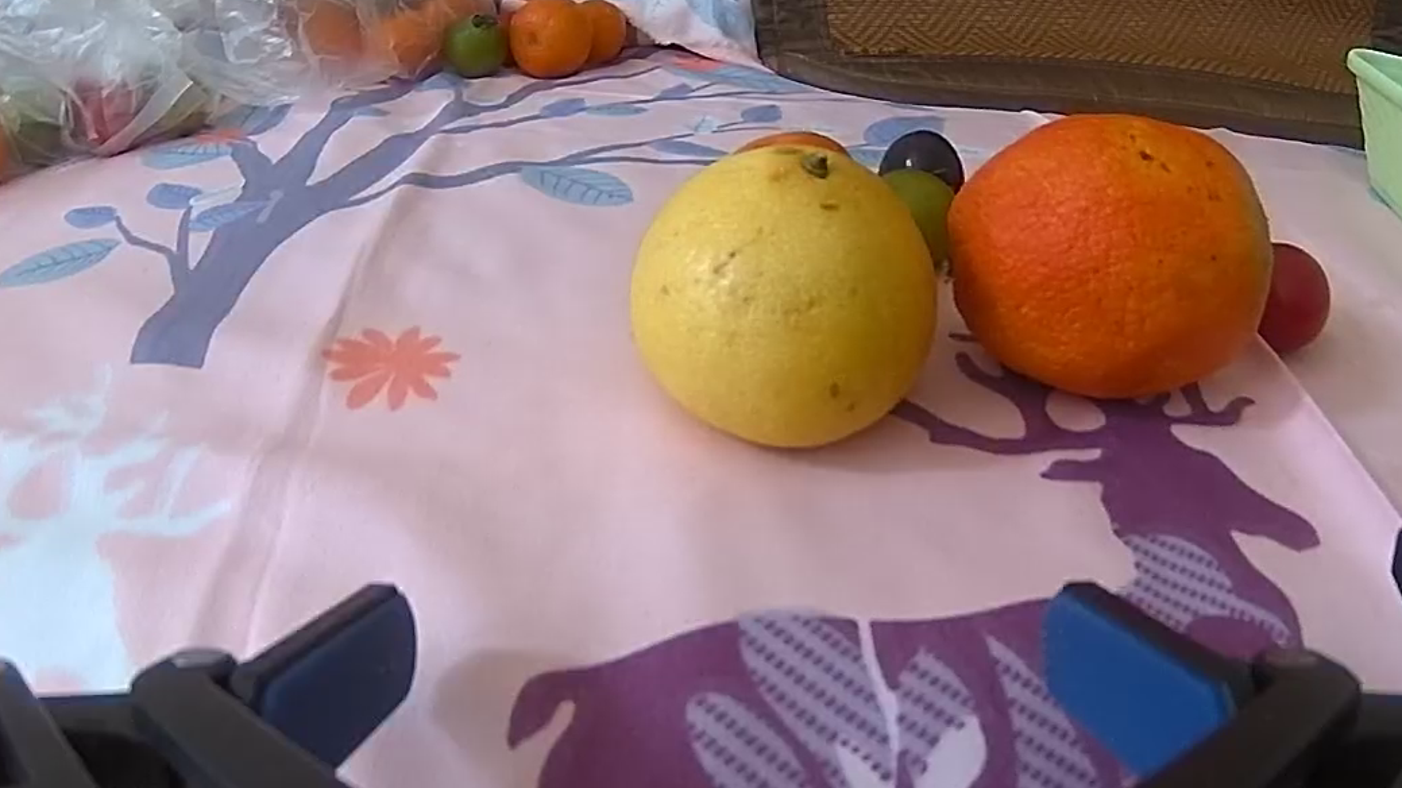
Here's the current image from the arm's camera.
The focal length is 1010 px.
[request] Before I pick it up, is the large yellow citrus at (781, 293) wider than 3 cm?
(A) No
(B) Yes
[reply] B
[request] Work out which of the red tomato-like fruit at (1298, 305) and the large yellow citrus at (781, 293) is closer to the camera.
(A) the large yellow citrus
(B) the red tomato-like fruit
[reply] A
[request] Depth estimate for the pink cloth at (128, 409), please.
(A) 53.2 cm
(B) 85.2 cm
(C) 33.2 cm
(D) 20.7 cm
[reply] D
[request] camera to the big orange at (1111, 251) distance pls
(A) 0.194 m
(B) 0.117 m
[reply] A
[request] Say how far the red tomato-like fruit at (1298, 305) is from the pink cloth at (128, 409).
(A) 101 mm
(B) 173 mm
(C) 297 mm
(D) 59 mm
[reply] C
